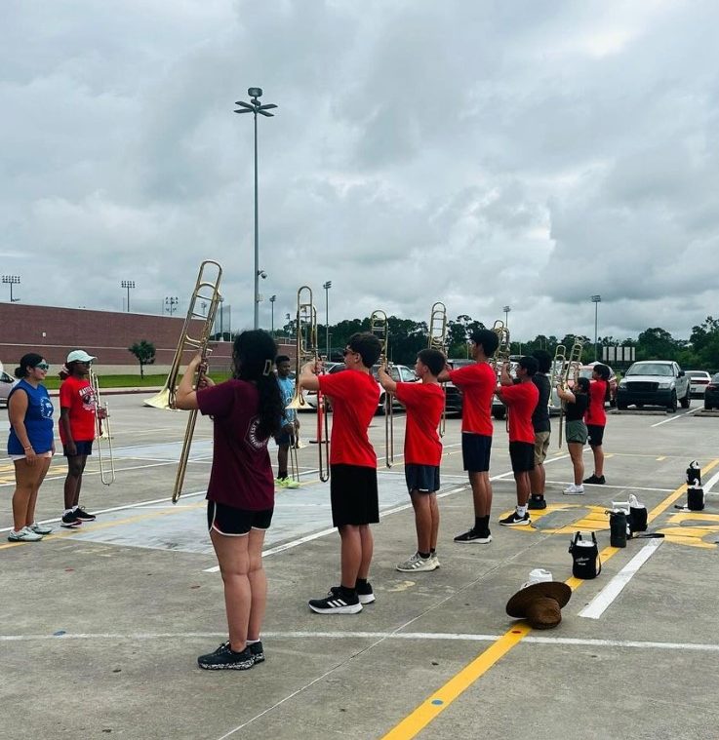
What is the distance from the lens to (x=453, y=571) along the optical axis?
6.92m

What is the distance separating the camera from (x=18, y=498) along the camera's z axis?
799 centimetres

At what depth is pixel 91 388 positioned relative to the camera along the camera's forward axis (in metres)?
8.91

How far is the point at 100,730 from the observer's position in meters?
3.94

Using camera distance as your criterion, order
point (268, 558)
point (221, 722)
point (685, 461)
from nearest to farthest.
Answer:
1. point (221, 722)
2. point (268, 558)
3. point (685, 461)

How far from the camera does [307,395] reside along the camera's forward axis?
82.1 feet

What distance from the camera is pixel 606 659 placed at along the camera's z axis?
4.89 metres

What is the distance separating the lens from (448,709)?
4168 millimetres

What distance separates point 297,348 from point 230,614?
485cm

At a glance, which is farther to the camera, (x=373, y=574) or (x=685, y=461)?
(x=685, y=461)

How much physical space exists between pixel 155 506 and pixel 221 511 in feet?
18.7

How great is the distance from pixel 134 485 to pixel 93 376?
7.80ft

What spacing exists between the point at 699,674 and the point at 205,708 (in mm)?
2761

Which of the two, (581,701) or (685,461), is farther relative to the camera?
(685,461)

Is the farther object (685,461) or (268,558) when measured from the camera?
(685,461)

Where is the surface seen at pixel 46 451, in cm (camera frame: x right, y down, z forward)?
(-309, 81, 805)

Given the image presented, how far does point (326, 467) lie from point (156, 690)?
29.9 feet

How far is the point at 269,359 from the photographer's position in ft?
15.6

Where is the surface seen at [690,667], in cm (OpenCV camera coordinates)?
(192, 173, 476)

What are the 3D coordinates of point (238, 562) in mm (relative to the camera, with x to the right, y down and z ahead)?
(-694, 1103, 4691)

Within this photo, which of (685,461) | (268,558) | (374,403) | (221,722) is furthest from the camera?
(685,461)

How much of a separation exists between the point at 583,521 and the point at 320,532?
3043 mm

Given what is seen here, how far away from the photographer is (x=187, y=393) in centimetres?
470
